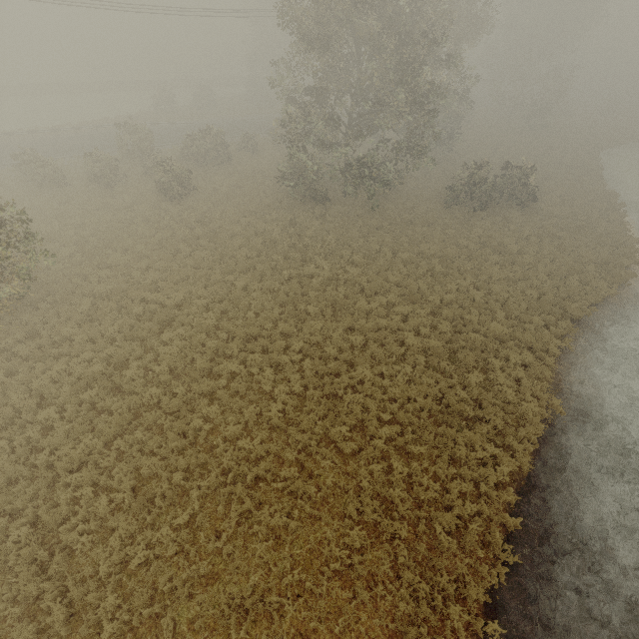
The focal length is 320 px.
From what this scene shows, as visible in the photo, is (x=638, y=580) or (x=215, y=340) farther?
(x=215, y=340)

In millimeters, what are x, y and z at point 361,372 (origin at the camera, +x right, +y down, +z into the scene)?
(1803, 2270, 13578)

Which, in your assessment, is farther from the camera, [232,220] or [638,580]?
[232,220]

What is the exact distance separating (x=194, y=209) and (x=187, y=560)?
21.7 metres

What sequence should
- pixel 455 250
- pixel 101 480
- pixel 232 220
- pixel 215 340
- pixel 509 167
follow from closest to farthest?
pixel 101 480
pixel 215 340
pixel 455 250
pixel 232 220
pixel 509 167

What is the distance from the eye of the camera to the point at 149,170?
26.6m

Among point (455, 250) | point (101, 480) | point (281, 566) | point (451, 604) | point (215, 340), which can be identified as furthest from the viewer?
point (455, 250)

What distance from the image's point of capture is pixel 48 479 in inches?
380

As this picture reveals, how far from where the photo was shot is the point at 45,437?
1110 cm

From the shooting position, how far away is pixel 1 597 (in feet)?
26.5

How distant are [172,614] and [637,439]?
53.8 ft

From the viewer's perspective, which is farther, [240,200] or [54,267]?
[240,200]

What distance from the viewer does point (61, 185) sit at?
25281 mm

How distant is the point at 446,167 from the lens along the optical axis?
3178 cm

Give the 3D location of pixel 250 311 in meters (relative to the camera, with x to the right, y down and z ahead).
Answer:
(-3.52, -0.43, 16.19)

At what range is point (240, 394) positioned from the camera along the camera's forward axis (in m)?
12.5

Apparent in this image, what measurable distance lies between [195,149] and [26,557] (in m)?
29.9

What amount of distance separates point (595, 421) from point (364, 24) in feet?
72.5

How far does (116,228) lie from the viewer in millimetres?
21469
